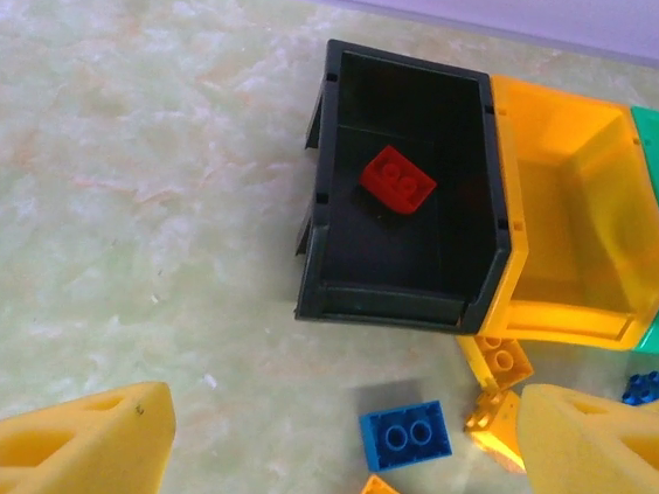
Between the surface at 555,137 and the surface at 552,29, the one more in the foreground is the surface at 555,137.
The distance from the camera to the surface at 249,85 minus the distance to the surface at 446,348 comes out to 5.0 centimeters.
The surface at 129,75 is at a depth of 35.2 centimeters.
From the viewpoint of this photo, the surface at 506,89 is 32.3 centimeters away.
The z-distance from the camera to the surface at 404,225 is 34.9 centimeters.
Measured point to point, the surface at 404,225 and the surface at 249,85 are 17.0 centimeters apart.
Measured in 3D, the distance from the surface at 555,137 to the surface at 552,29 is 20.6 centimeters.
